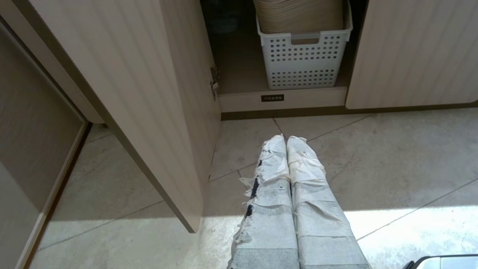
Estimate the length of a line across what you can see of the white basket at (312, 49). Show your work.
True size ~ 23.2 cm
Endpoints: (264, 58), (345, 43)
Apparent size = sqrt((345 - 264)**2 + (58 - 43)**2) = 82 px
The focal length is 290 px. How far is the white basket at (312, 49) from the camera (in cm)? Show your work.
Depth = focal length * true size / apparent size = 290 * 23.2 / 82 = 82.0 cm
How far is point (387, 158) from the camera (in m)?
0.854
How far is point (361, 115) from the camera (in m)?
0.958
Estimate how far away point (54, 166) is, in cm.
86.1
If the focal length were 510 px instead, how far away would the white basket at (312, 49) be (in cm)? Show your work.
Depth = focal length * true size / apparent size = 510 * 23.2 / 82 = 144.3 cm
